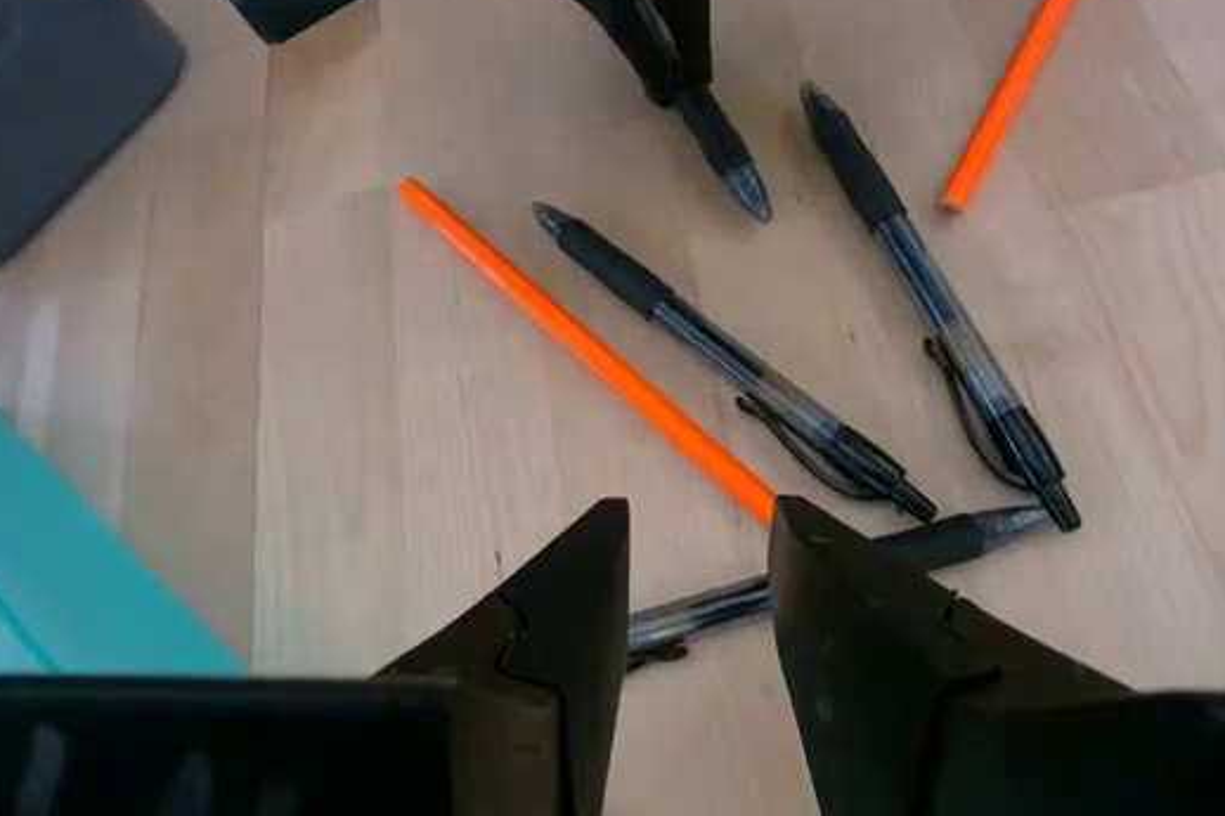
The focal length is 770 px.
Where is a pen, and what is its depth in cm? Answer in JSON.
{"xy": [966, 358], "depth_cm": 18.9}
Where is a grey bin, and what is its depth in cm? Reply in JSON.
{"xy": [24, 50], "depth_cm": 24.9}
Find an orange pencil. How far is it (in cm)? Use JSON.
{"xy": [1055, 10], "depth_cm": 21.9}
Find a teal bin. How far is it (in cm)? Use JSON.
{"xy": [15, 592], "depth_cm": 16.4}
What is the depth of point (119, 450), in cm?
24.7
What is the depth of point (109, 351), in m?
0.263
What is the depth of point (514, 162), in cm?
25.0
